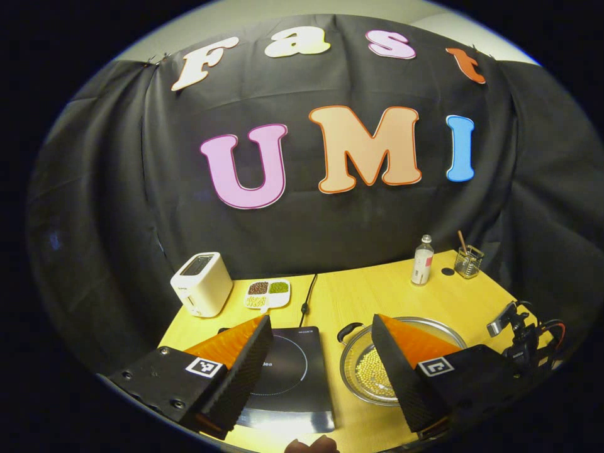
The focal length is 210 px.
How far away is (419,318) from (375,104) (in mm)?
646

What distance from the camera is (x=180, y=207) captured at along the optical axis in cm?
60.9

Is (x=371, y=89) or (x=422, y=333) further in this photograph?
(x=371, y=89)

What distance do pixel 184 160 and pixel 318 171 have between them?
0.44 metres

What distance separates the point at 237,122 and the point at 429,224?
0.75 metres

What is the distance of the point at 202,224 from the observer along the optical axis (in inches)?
25.00

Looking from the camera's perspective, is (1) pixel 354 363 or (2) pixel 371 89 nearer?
(1) pixel 354 363

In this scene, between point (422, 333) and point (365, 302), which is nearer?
point (422, 333)

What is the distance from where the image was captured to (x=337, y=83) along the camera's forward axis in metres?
0.44

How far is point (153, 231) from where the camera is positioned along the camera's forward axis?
633 millimetres

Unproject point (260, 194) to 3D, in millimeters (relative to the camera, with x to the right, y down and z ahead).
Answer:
(-125, -110, 590)

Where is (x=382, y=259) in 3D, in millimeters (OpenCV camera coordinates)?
(300, 140, 698)

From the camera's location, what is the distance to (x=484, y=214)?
23.80 inches

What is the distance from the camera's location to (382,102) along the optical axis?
45.4 cm

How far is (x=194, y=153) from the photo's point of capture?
1.763ft

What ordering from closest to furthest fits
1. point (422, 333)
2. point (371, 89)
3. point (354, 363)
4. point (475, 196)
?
point (422, 333) < point (354, 363) < point (371, 89) < point (475, 196)

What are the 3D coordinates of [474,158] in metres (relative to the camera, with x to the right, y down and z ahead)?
(0.640, -0.306, 0.508)

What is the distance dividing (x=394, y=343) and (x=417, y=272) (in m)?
0.52

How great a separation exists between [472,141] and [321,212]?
0.65m

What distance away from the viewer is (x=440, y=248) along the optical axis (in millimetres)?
673

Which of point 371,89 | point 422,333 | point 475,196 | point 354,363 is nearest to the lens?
point 422,333

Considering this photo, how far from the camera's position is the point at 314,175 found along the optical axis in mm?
563

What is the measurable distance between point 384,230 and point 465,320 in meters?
0.43
